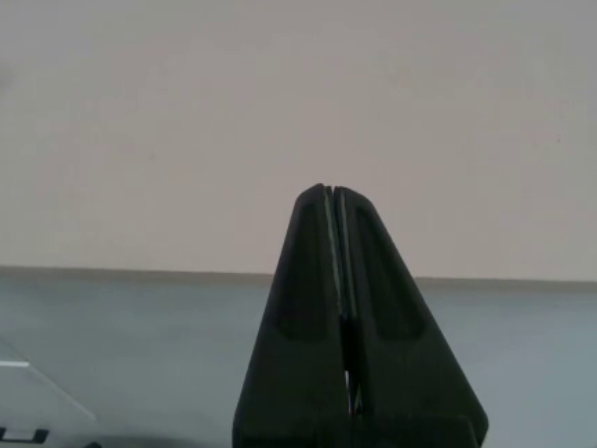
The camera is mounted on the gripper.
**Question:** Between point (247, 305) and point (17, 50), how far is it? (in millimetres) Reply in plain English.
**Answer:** Straight line: 388mm.

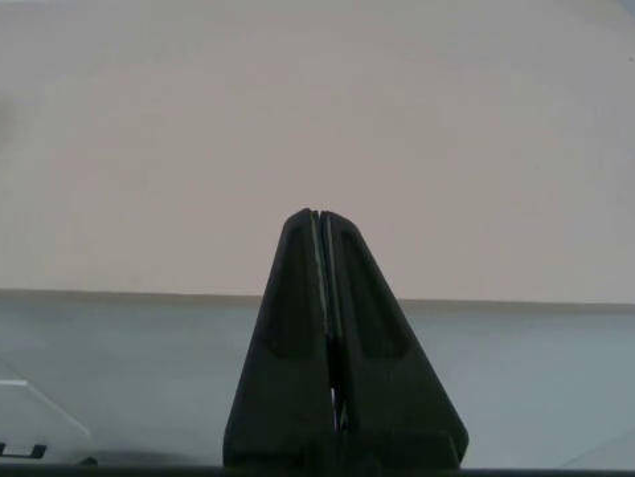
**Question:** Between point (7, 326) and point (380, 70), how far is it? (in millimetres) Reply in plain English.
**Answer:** Straight line: 464mm.

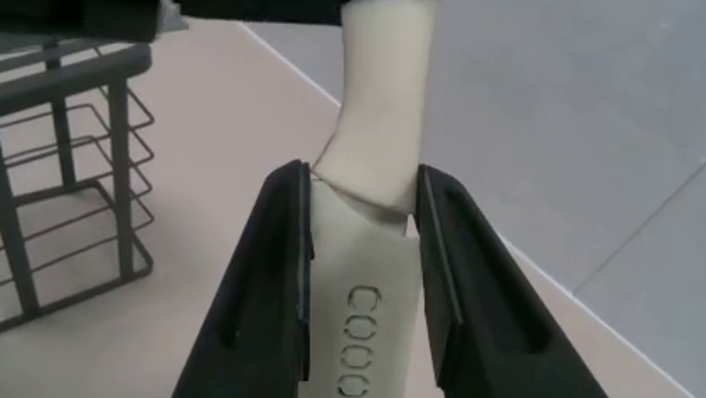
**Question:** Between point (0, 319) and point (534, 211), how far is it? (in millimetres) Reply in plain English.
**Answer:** Straight line: 494mm.

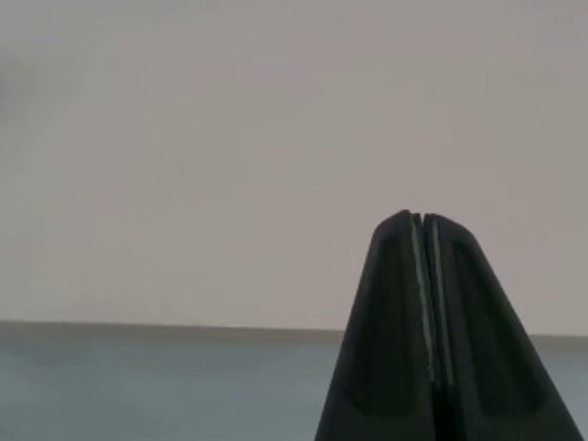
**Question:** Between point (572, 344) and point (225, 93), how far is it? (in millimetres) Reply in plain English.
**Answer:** Straight line: 292mm.

